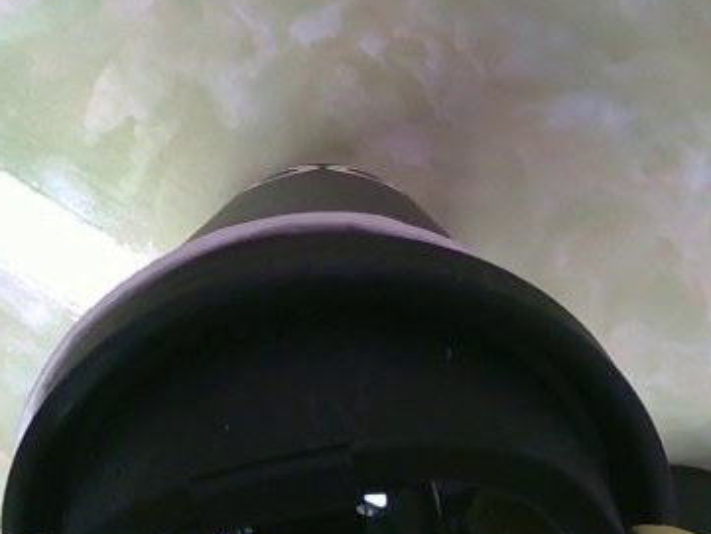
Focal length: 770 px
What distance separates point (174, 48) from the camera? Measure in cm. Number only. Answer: 19.3
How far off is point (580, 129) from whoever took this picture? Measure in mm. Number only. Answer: 203
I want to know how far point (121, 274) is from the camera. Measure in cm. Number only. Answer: 21.1
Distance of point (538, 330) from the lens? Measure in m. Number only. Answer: 0.089
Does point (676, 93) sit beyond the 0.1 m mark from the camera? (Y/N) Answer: Y.
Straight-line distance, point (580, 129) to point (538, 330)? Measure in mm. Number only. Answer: 128
